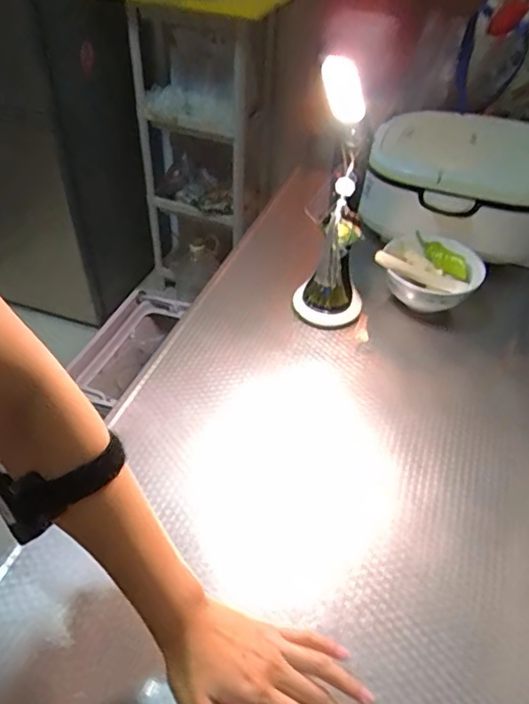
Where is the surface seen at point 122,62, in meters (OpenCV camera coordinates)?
(-0.561, -1.141, 2.101)

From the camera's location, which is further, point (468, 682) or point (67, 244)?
point (67, 244)

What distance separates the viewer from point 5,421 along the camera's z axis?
0.35 metres

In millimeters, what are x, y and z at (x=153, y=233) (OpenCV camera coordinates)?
(-491, -527, 2370)

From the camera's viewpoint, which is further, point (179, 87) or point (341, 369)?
point (179, 87)

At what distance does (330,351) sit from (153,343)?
0.39m

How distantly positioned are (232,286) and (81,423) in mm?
727

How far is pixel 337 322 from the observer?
822mm

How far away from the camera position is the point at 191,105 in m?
2.22

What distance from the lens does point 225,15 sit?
2.18 metres

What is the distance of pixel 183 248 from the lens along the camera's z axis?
7.512 feet

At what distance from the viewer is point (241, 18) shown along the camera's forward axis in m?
2.17

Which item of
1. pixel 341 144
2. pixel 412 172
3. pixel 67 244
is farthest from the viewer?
pixel 67 244

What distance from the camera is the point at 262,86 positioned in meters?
2.10

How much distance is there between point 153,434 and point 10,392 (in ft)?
1.10

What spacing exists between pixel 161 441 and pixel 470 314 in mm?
594

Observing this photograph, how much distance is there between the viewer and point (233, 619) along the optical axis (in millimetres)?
441

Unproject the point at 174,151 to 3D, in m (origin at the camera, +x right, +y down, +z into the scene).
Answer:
(-0.393, -0.877, 2.326)

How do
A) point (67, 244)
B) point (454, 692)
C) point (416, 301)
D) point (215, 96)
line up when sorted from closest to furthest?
point (454, 692) → point (416, 301) → point (67, 244) → point (215, 96)

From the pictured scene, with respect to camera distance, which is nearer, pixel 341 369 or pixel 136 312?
pixel 341 369

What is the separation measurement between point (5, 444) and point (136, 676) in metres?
0.25

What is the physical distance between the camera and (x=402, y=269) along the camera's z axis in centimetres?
84.6

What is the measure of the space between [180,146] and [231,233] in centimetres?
53.7
